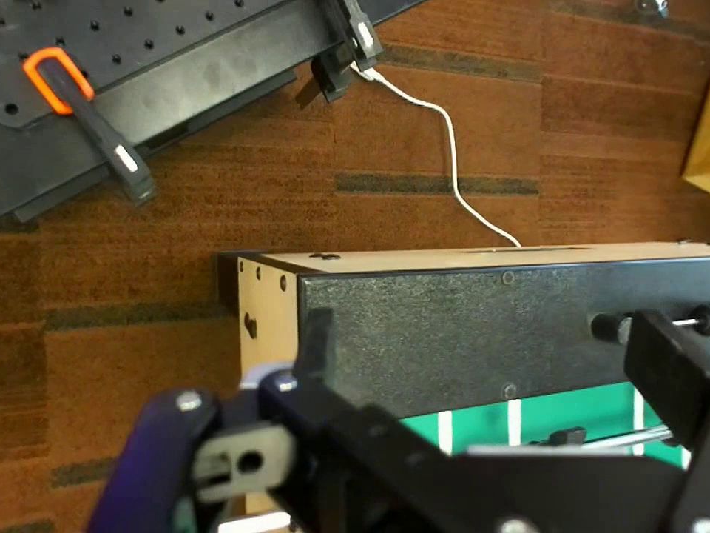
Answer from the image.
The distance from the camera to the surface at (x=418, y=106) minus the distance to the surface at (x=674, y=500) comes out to 1.48 m.
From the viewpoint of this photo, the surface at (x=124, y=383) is 1.33 m away.
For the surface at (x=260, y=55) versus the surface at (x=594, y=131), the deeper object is the surface at (x=594, y=131).
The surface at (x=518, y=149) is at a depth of 1.71 m.
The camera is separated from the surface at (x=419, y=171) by 1.57 m.
